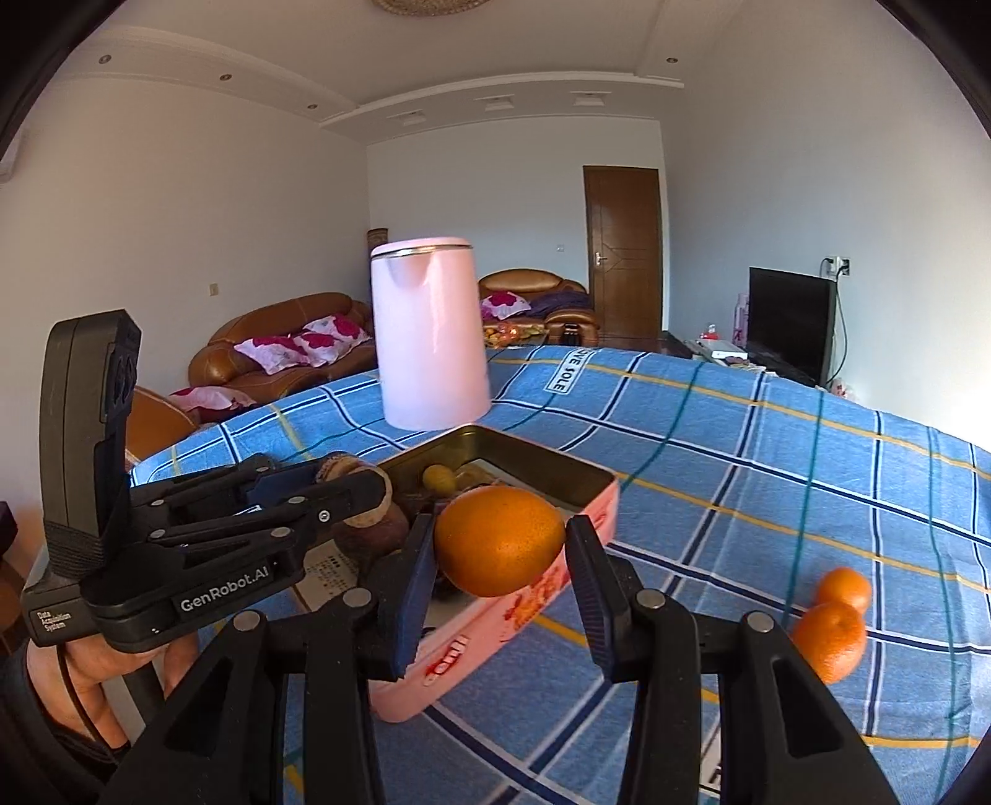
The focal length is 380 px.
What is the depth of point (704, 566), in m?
0.208
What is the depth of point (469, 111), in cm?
309.5
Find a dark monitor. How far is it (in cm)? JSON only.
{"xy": [793, 308], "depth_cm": 127.3}
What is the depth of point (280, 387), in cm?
180.3
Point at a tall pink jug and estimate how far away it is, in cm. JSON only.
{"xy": [425, 289], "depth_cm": 37.6}
